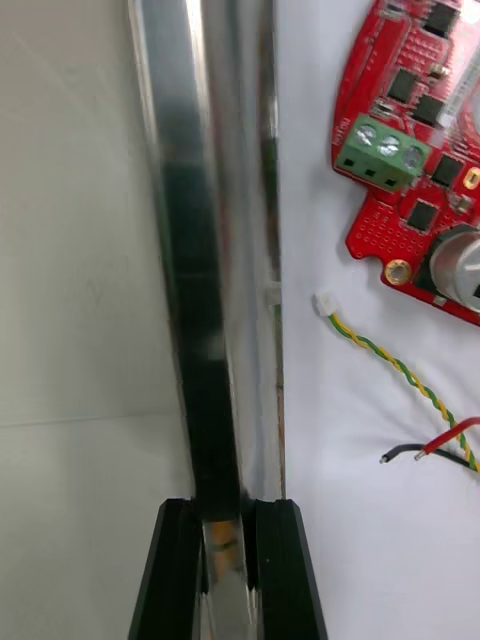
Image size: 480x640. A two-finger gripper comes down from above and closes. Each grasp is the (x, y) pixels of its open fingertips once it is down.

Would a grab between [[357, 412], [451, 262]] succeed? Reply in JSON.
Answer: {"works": false, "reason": "misses"}

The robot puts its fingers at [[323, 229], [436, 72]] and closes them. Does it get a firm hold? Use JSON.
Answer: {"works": true}

